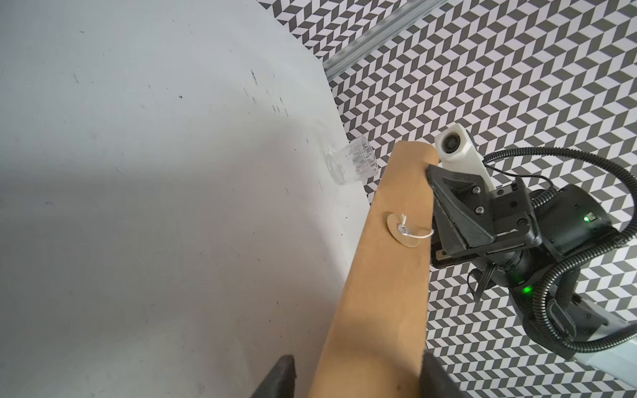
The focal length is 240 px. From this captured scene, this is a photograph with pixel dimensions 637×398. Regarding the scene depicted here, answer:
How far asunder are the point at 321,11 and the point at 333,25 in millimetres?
50

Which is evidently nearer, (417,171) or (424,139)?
(417,171)

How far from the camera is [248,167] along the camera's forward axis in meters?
0.295

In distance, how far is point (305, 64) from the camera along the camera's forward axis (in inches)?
24.38

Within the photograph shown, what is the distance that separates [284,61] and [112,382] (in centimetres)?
50.1

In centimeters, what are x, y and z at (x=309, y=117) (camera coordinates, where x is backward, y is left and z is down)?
(-53.0, 1.5, -15.9)

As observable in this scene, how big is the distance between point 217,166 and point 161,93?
0.235ft

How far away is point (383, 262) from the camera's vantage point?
0.455 ft

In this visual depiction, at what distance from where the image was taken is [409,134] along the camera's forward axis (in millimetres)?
653

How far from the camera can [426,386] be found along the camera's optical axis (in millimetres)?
76

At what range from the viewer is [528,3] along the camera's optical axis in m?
0.510

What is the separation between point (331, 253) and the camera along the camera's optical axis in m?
0.379

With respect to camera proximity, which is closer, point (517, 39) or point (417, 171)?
point (417, 171)

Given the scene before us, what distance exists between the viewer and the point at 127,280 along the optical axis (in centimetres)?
16.0

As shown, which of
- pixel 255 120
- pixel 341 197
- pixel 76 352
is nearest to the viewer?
pixel 76 352

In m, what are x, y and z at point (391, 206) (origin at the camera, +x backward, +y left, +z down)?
(-0.170, -0.053, 0.006)

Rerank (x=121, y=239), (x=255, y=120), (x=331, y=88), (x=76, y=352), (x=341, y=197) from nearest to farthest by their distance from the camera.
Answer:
(x=76, y=352), (x=121, y=239), (x=255, y=120), (x=341, y=197), (x=331, y=88)

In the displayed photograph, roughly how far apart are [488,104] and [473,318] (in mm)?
502

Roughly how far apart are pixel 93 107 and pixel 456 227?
285 mm

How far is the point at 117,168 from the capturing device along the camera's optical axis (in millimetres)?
181

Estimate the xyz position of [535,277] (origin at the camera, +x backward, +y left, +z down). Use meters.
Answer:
(-0.246, -0.243, 0.081)

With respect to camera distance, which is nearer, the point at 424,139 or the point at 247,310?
the point at 247,310

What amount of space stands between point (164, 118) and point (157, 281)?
0.131 metres
